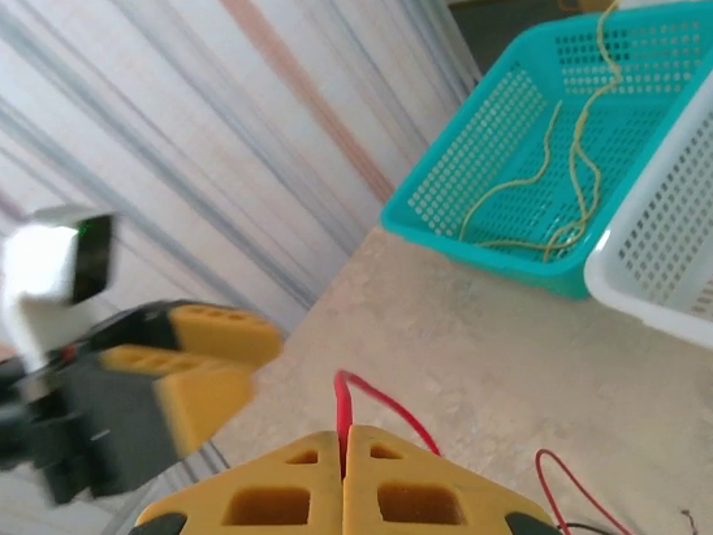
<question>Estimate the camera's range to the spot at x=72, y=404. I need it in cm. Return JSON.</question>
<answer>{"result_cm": 21.3}</answer>
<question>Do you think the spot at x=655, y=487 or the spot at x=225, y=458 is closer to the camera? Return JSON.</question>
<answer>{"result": "spot at x=655, y=487"}</answer>
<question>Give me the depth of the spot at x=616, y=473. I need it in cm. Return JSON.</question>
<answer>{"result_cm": 41.0}</answer>
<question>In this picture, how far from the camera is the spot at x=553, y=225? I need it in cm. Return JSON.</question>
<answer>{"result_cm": 58.9}</answer>
